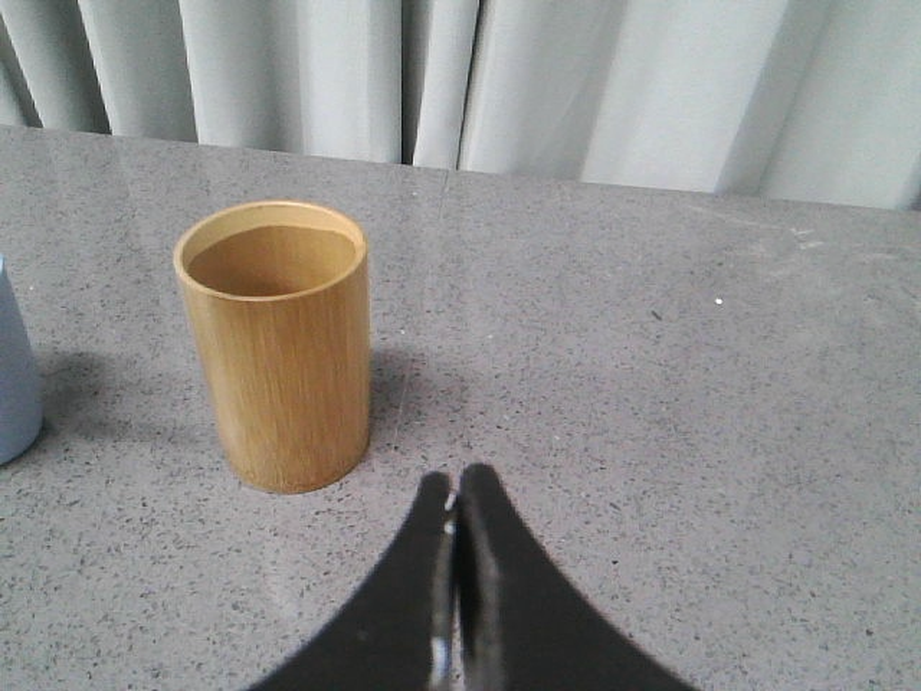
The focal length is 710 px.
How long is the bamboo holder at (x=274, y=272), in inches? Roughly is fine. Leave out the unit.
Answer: 6
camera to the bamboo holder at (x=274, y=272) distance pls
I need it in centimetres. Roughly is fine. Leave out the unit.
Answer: 36
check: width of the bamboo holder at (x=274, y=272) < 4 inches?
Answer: Yep
